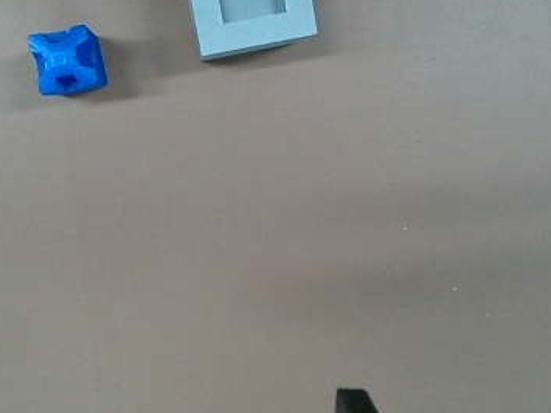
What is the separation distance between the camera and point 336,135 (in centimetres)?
55.8

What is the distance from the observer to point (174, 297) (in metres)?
0.560

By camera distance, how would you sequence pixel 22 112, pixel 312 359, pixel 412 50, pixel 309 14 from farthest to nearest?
pixel 312 359, pixel 412 50, pixel 22 112, pixel 309 14

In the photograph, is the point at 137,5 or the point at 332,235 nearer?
the point at 137,5

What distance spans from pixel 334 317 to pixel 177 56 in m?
0.287

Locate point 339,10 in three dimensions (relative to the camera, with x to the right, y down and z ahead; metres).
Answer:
(0.056, -0.176, 0.537)

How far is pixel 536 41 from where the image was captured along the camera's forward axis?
573 mm

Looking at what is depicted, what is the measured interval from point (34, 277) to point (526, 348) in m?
0.484

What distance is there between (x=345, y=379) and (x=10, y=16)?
0.461 m

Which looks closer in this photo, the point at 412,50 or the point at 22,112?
the point at 22,112

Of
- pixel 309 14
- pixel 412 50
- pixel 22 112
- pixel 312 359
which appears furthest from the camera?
pixel 312 359

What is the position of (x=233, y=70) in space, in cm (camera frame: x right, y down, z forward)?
(-3.8, -12.2, 53.1)

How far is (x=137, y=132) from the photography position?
1.727 ft

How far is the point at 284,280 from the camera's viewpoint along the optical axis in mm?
574

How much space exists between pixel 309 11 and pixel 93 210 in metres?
0.256

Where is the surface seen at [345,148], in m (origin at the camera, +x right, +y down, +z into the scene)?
(0.063, -0.054, 0.561)

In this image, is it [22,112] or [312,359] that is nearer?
[22,112]

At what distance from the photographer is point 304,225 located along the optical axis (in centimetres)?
56.8

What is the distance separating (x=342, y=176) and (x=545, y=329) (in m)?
0.261

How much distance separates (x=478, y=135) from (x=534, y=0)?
13.2 cm

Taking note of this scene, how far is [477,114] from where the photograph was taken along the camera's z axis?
57.6 cm

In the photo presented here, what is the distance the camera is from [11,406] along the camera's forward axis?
55.2 centimetres

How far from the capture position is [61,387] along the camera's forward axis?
1.827 ft
